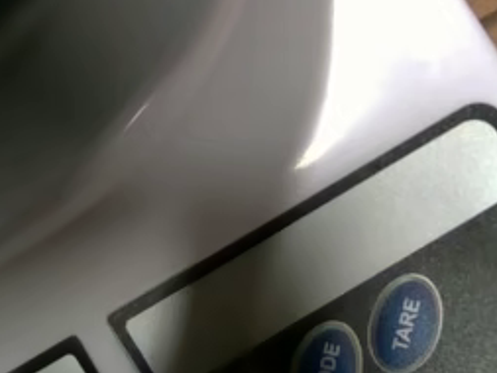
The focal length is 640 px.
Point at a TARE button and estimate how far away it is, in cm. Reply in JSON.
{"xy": [403, 330], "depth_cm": 9.9}
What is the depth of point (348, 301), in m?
0.10
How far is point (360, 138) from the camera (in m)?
0.10
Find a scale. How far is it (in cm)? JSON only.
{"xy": [348, 244], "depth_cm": 9.9}
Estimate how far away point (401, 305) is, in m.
0.10
